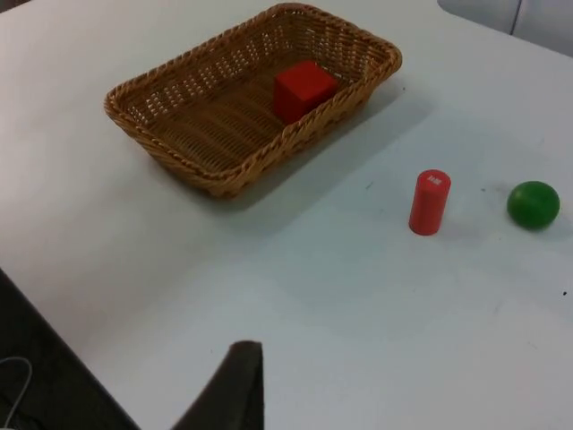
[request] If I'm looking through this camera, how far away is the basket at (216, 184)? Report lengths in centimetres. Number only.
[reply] 49.7
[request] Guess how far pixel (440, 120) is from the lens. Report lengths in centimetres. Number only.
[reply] 63.4
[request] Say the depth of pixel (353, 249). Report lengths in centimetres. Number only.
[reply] 51.0
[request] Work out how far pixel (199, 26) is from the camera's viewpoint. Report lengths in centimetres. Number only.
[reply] 79.5
